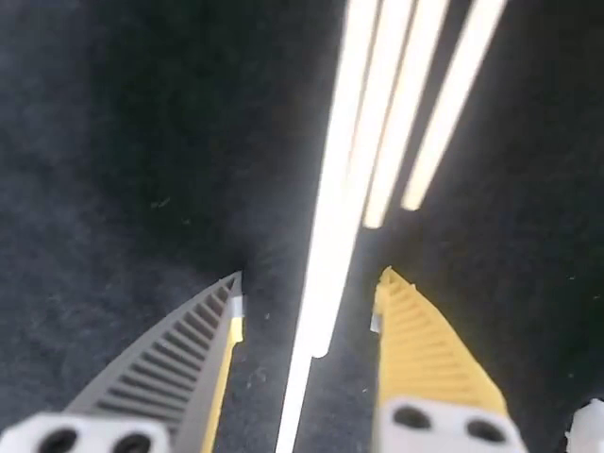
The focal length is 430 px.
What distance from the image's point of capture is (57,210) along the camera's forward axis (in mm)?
112

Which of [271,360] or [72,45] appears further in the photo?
[271,360]

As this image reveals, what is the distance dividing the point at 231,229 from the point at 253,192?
0.013 m

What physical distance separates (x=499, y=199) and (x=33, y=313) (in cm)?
13.7

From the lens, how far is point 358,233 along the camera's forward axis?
12.0 cm

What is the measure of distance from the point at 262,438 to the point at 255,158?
0.107 metres

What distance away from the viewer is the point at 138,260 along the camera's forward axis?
0.120m

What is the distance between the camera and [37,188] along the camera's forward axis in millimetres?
108

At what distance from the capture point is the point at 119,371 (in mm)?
85

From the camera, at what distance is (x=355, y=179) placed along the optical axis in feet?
0.369

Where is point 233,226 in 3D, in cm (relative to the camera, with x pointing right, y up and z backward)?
(-1.6, -0.1, -11.7)

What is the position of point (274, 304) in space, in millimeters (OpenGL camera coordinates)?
(-5, -25, -130)

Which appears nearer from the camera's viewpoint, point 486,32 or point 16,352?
point 486,32

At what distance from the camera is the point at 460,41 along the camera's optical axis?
98mm

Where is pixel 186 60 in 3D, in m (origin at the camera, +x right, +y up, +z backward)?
(-0.024, 0.036, -0.097)

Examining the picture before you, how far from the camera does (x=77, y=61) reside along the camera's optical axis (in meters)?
0.096

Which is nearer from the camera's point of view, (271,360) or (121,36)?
(121,36)

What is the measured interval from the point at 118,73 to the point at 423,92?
0.233 feet

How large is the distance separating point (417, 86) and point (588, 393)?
13.5 centimetres

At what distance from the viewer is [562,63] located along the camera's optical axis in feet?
0.336
